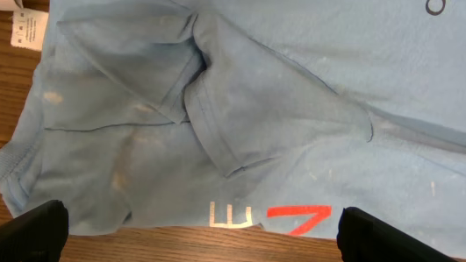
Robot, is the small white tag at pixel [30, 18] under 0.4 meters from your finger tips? yes
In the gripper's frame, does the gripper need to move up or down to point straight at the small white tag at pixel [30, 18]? up
